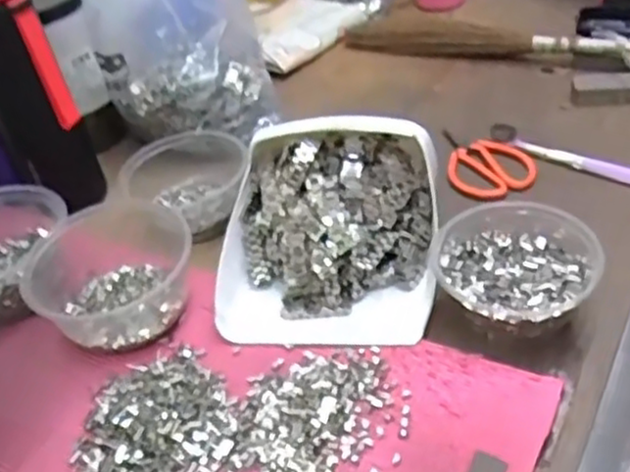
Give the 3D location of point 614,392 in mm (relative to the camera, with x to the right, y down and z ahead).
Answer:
(176, 92, 418)

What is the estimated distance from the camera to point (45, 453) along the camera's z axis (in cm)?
44.0

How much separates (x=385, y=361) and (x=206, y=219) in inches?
8.20

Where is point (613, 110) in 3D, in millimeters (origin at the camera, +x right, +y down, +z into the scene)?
(271, -114, 646)

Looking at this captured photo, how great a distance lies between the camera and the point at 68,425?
1.488 ft

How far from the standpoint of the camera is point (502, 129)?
623mm

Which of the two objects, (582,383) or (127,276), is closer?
(582,383)

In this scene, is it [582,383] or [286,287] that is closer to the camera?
[582,383]

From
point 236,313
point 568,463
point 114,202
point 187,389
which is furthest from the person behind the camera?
point 114,202

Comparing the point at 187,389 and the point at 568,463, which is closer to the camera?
the point at 568,463

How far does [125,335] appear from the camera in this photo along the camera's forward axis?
479 millimetres

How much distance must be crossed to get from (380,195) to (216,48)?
24.1cm

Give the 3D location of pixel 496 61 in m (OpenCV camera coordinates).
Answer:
(0.188, -0.181, 0.741)

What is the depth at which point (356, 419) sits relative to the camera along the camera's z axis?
0.422m

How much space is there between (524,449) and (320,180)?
234 mm

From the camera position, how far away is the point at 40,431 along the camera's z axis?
1.483ft

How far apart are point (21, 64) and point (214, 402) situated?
30.3 centimetres

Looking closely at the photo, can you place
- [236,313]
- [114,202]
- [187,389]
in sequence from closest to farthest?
[187,389]
[236,313]
[114,202]

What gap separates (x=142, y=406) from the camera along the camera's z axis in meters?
0.433

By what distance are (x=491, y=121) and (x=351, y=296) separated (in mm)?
241

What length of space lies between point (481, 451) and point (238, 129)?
378 mm

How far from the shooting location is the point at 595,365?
0.438 meters

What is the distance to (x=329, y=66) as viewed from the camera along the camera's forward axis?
792 millimetres
